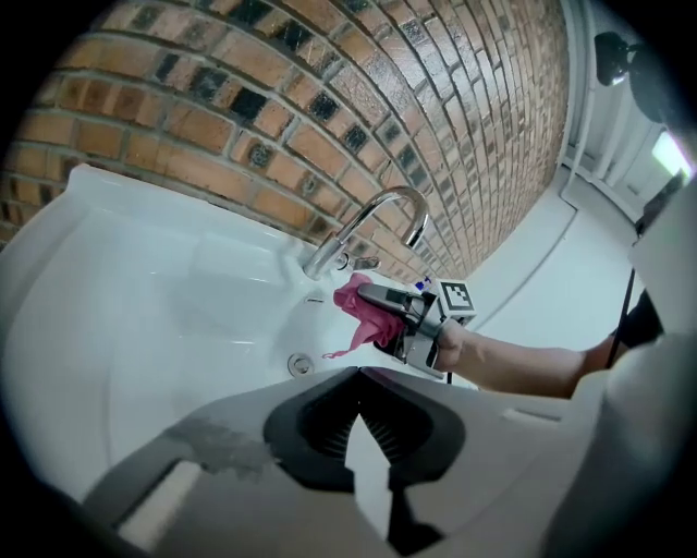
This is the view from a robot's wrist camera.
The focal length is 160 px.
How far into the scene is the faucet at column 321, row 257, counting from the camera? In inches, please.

Estimated at 13.4 inches.

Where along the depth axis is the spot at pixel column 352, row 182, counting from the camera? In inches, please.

Looks like 12.4 inches.

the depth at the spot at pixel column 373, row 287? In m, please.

Roughly 0.262 meters from the viewpoint.

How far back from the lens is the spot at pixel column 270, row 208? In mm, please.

Maybe 284 millimeters.

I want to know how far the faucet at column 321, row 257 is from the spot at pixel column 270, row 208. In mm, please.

142 millimeters or so.

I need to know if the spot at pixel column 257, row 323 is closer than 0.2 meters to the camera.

no

